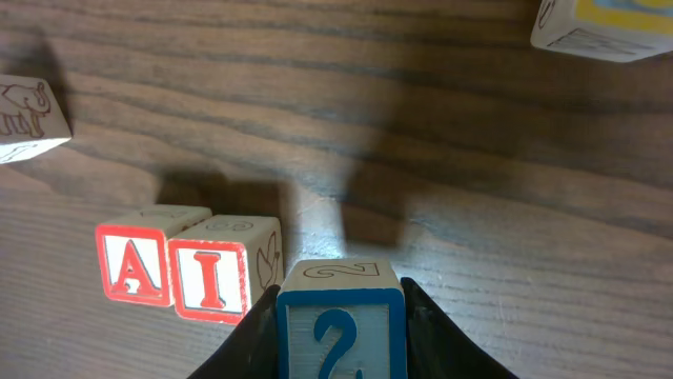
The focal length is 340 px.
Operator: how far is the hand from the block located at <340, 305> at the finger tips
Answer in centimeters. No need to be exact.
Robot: 1 centimeter
